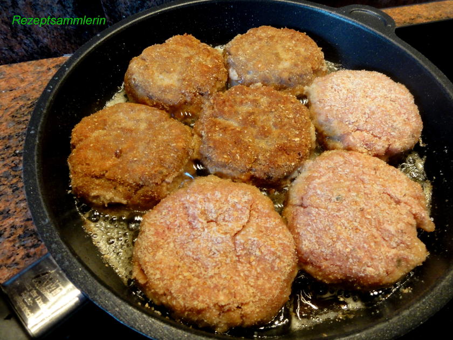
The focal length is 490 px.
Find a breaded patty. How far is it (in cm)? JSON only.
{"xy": [215, 255], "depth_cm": 28.3}
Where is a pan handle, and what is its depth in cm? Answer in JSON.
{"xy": [370, 18], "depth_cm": 38.5}
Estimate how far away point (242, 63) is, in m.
0.37
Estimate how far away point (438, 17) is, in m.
0.45
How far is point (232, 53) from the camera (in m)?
0.38
